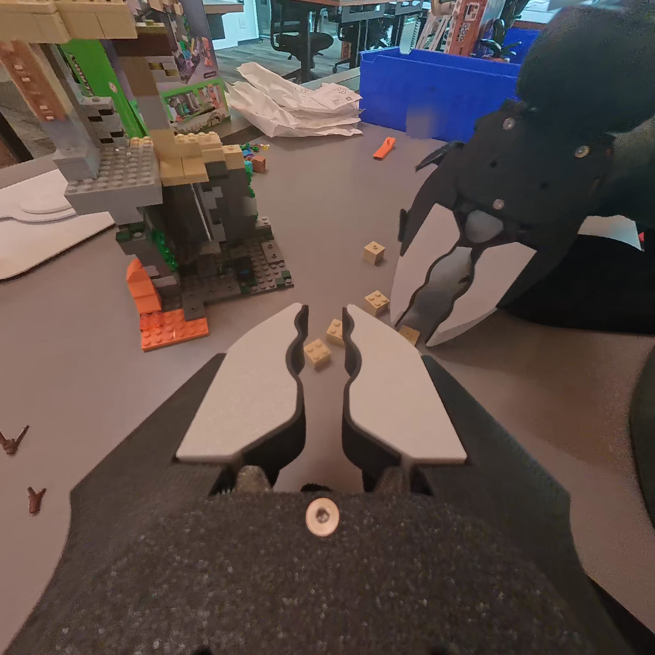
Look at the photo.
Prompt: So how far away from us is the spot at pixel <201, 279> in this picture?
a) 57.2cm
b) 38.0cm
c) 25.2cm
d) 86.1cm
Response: c

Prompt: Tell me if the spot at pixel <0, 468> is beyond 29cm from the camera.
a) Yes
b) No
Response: b

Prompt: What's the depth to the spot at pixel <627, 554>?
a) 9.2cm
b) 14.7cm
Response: b

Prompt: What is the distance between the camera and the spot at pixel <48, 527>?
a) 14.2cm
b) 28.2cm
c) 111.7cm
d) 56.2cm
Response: a

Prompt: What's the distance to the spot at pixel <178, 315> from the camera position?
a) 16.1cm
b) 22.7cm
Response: b

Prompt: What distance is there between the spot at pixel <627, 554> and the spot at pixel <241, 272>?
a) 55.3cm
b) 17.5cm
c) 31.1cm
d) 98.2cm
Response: c

